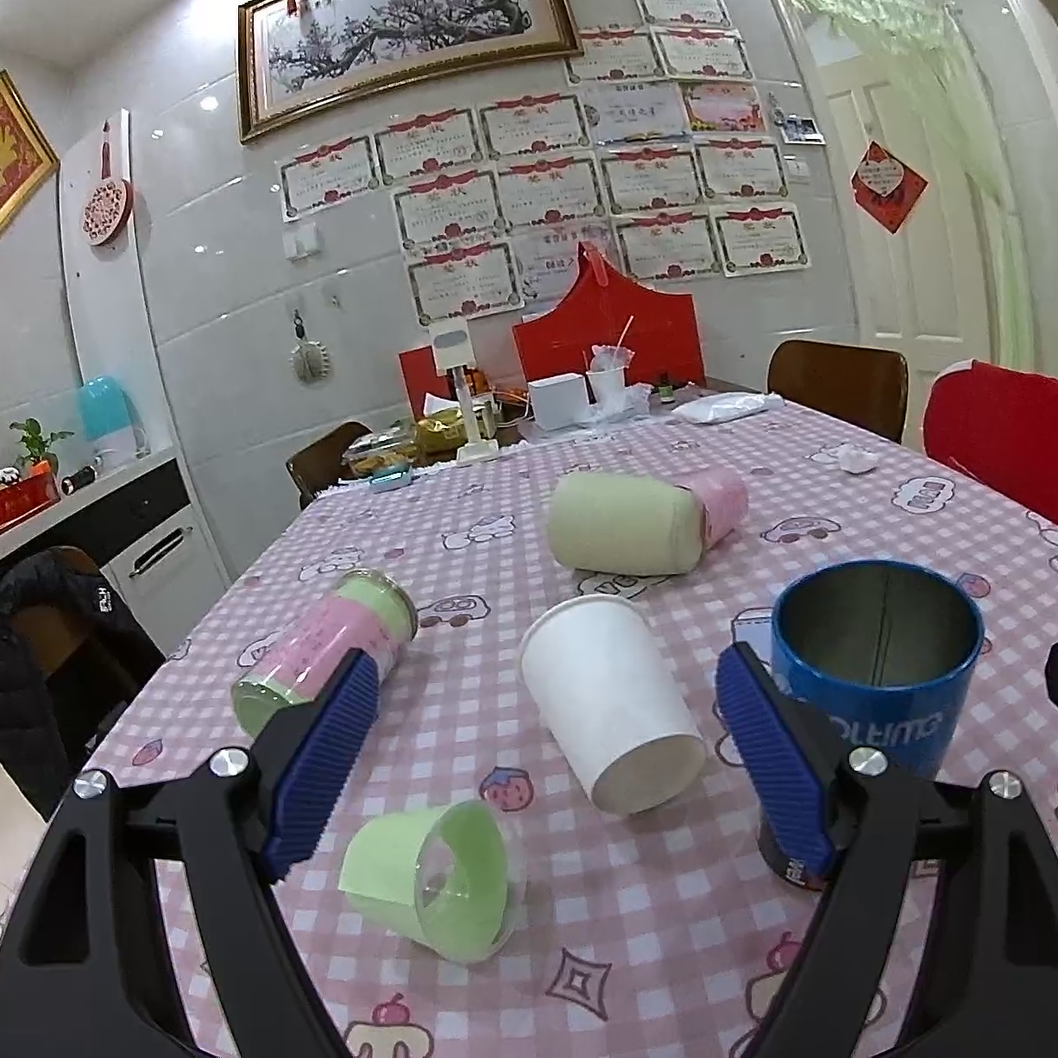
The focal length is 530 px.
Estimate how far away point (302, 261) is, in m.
1.205
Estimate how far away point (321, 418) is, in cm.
135.8
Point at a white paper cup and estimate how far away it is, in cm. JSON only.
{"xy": [600, 682], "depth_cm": 21.6}
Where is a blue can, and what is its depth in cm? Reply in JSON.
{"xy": [878, 643], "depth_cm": 15.3}
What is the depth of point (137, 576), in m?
1.077
